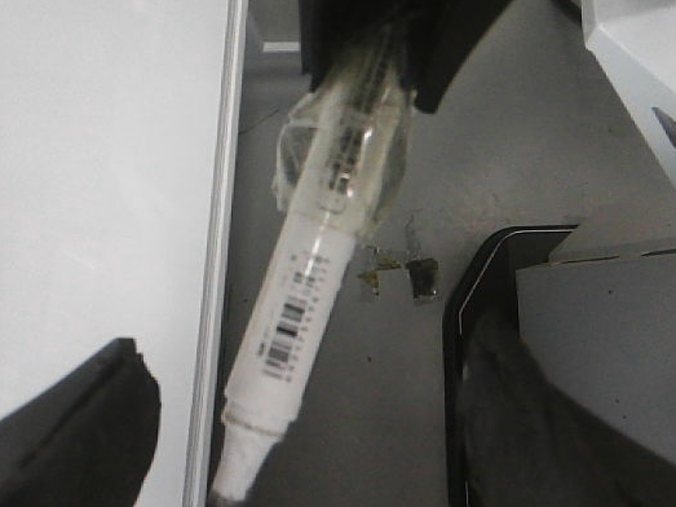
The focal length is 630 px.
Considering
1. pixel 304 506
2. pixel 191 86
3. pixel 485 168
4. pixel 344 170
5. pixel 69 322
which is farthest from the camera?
pixel 485 168

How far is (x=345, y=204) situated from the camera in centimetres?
12.1

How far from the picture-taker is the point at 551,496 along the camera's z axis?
3.37 inches

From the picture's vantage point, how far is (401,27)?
0.12 metres

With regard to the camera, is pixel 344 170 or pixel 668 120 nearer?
pixel 344 170

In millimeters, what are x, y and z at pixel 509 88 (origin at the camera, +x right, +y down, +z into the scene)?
(314, -302, 1175)

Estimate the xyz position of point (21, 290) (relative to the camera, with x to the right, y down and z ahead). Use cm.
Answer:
(-16.4, 1.9, 32.3)

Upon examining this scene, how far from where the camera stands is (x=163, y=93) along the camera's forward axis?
403mm

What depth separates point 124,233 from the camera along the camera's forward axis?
37.3 cm

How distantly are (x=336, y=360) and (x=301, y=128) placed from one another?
0.99 metres

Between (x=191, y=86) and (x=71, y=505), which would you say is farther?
(x=191, y=86)

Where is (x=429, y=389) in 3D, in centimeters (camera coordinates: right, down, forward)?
(15.3, 22.8, 107.7)

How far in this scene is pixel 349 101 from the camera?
4.92 inches

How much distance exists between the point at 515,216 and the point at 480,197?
6.8 centimetres

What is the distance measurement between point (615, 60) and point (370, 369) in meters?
0.79

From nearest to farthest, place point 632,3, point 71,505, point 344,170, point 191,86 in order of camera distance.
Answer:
1. point 71,505
2. point 344,170
3. point 632,3
4. point 191,86

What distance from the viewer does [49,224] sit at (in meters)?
0.34

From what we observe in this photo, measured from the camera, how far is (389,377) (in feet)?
3.57

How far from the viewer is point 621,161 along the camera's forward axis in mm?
1128

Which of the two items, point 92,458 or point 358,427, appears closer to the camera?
point 92,458

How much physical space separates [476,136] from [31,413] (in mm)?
1141

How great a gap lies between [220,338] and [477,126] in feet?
2.83

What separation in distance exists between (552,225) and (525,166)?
0.553 feet
